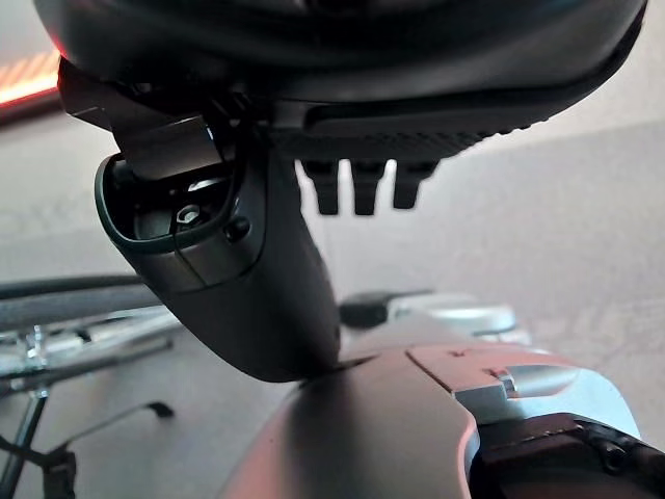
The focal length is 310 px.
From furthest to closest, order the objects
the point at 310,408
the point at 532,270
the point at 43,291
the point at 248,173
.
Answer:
the point at 532,270
the point at 43,291
the point at 310,408
the point at 248,173

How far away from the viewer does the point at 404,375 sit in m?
0.111

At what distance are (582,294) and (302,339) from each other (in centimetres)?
61.0

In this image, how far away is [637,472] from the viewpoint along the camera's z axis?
0.090 m

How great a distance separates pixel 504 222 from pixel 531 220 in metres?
0.044

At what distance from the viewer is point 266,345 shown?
73 millimetres

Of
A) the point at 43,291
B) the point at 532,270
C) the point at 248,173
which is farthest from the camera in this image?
the point at 532,270

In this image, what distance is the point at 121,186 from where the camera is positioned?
0.058 meters

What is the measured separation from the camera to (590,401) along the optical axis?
4.67 inches

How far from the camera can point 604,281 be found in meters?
0.519

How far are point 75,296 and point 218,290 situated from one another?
0.210 metres

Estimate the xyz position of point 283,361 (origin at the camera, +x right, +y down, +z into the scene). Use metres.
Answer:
(-0.012, 0.025, 0.079)

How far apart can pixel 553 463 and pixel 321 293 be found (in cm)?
8.9

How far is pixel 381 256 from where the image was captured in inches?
22.09

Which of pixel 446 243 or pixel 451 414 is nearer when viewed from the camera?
pixel 451 414

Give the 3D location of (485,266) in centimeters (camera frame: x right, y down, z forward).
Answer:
(26.3, 1.2, 53.9)

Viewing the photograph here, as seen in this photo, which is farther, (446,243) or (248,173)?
(446,243)

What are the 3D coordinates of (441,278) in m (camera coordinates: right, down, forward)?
(0.189, 0.032, 0.543)

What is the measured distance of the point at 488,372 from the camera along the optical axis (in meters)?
0.119

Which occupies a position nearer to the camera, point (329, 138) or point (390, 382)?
point (329, 138)

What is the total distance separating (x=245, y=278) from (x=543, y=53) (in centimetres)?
5.9

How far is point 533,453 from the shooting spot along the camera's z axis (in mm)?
97

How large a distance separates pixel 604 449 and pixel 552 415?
0.017 meters
